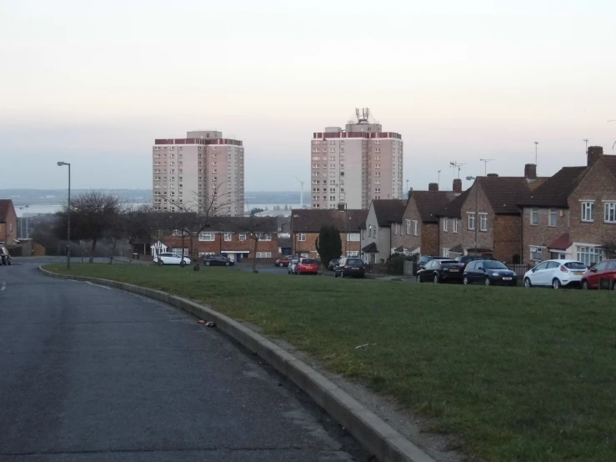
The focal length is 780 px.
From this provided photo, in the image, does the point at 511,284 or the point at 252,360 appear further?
the point at 511,284

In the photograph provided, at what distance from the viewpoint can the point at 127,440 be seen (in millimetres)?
6984

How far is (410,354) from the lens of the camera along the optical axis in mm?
9500

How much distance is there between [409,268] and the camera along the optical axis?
57938 mm

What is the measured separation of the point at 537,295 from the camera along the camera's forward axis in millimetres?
18094

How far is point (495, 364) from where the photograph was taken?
8.75 metres

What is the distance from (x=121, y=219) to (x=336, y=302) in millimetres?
47691

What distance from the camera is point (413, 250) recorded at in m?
67.7

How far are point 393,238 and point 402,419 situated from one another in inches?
2671

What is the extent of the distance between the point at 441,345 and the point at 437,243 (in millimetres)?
56795

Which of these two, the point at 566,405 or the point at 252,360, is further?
the point at 252,360

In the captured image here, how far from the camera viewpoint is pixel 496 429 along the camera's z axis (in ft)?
20.2

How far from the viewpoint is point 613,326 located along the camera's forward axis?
11.9 metres

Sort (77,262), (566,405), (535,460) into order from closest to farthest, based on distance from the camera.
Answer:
(535,460) < (566,405) < (77,262)

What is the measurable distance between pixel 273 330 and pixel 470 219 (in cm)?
4726

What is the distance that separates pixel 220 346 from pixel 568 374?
605 centimetres

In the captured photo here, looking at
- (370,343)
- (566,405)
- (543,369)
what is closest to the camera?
(566,405)

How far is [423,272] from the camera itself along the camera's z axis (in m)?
42.3

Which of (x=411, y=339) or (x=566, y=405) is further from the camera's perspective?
(x=411, y=339)

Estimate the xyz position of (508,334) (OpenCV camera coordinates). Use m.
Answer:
(2.82, 1.46, 10.96)

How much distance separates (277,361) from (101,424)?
3.39m

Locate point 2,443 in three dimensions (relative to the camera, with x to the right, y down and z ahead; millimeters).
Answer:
(-2704, 1875, 6895)

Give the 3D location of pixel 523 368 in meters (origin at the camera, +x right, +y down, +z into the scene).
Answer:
(2.35, 1.49, 8.49)
